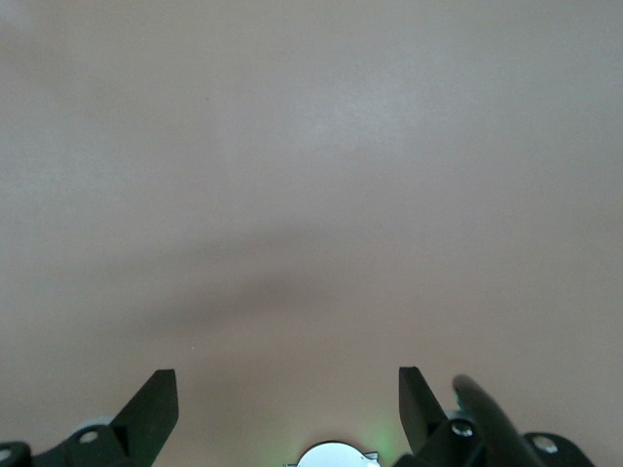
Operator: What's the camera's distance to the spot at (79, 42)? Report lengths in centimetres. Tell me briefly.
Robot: The depth of the spot at (79, 42) is 60.4 centimetres.
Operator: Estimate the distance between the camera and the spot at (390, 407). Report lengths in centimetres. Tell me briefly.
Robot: The depth at the spot at (390, 407) is 73.1 centimetres.
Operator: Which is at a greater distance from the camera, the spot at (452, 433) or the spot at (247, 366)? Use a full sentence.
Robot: Checking the spot at (452, 433) against the spot at (247, 366), the farther from the camera turns out to be the spot at (247, 366).
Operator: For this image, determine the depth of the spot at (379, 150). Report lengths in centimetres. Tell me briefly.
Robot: The spot at (379, 150) is at a depth of 63.6 centimetres.
